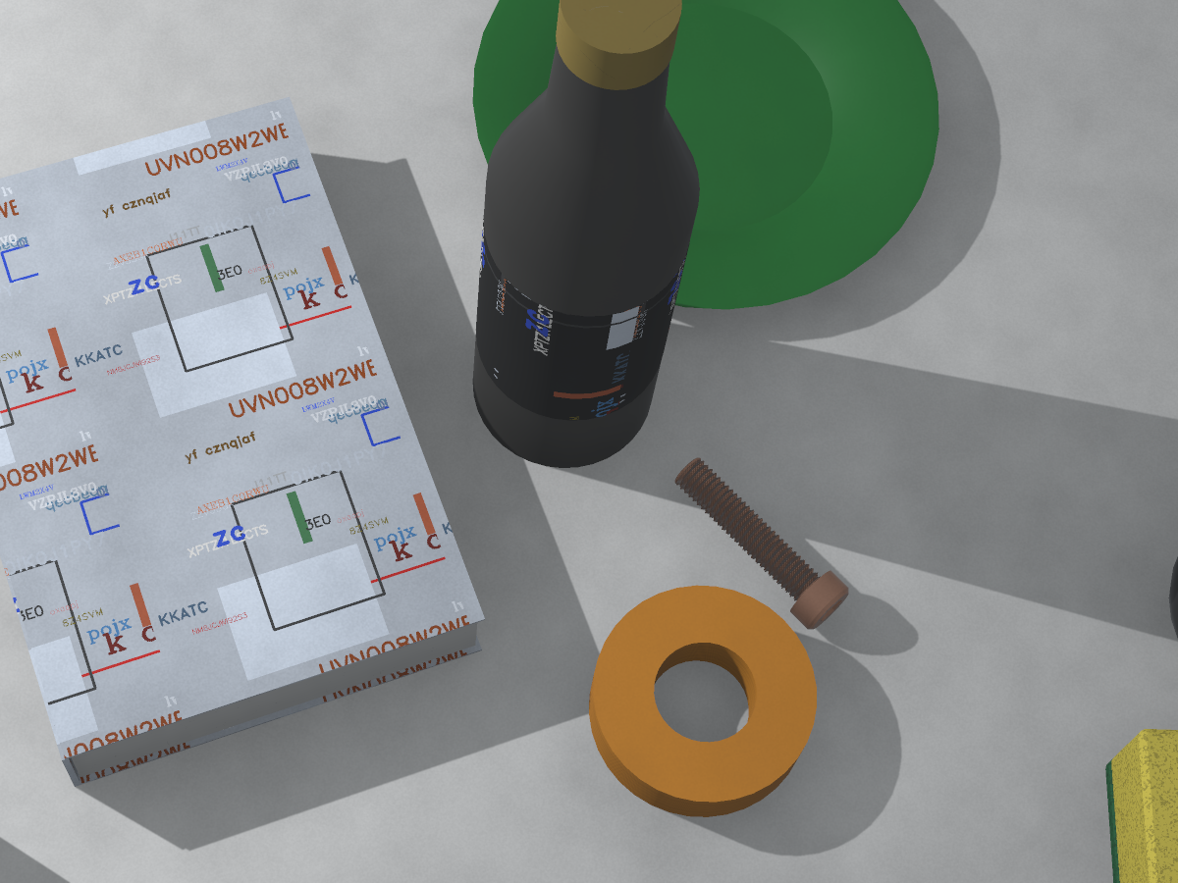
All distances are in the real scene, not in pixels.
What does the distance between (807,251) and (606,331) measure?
0.141m

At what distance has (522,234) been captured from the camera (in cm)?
66.4

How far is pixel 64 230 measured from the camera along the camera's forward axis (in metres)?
0.779

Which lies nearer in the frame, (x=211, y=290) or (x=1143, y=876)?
(x=1143, y=876)

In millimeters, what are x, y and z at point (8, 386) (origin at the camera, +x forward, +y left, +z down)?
(756, 181, -17)

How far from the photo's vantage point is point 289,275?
778 millimetres

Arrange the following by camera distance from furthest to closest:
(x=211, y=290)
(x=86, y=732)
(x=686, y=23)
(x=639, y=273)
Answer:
(x=686, y=23) > (x=211, y=290) > (x=86, y=732) > (x=639, y=273)

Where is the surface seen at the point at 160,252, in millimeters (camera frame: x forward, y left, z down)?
(778, 138, -61)

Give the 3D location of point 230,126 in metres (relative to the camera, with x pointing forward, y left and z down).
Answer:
(0.798, 0.118, -0.104)

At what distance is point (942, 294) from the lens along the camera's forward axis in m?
0.828

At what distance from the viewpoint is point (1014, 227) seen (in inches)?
33.08

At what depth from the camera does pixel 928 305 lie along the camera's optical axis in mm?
826

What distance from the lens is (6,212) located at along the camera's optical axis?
78.0cm

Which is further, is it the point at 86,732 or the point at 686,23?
the point at 686,23

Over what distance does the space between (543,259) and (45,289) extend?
19.2 centimetres

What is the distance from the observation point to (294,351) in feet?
2.519

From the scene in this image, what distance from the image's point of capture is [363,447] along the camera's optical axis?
757mm

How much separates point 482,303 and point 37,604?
162 mm

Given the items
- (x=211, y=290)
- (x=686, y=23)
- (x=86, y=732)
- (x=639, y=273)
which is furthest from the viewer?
(x=686, y=23)

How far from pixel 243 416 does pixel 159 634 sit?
75 mm

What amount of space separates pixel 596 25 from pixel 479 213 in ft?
0.796

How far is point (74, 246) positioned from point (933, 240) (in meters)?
0.290

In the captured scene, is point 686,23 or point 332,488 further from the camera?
point 686,23
